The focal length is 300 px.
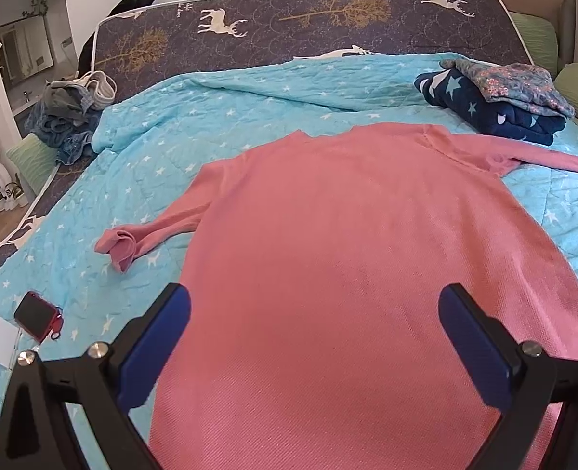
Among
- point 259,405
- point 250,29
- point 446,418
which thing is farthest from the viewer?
point 250,29

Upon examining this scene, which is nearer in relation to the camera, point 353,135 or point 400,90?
point 353,135

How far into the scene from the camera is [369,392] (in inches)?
6.68

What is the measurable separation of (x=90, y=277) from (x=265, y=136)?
0.41 metres

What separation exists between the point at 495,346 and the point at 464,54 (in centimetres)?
114.1

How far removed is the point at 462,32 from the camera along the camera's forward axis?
78.5 centimetres

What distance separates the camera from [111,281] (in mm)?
384

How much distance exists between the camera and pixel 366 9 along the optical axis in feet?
2.87

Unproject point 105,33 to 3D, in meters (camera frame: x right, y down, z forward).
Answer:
(-0.899, -0.897, 0.944)

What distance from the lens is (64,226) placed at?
1.981ft

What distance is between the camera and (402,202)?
30.6 cm

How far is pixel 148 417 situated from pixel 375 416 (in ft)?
0.56

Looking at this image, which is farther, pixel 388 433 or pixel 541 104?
pixel 541 104

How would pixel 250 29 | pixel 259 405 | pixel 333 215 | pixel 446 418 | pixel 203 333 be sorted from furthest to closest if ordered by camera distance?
pixel 250 29
pixel 333 215
pixel 203 333
pixel 259 405
pixel 446 418

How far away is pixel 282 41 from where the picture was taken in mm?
921

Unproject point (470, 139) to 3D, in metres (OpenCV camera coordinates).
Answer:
(0.282, -0.144, 0.380)

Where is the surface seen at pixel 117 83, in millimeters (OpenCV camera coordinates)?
(-766, -626, 1005)

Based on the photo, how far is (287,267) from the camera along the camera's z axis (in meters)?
0.26

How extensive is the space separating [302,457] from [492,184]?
13.35 inches

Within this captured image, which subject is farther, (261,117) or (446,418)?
(261,117)

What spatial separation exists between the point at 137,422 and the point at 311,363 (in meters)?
0.15

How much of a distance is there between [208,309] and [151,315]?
15.9 centimetres

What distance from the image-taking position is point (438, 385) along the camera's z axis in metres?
0.16
